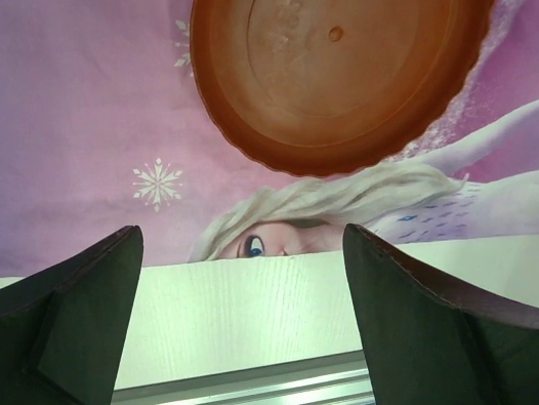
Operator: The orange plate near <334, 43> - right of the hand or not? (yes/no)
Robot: yes
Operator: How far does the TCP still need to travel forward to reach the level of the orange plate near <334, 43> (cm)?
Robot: The approach-axis offset between the TCP and the orange plate near <334, 43> is 13.3 cm.
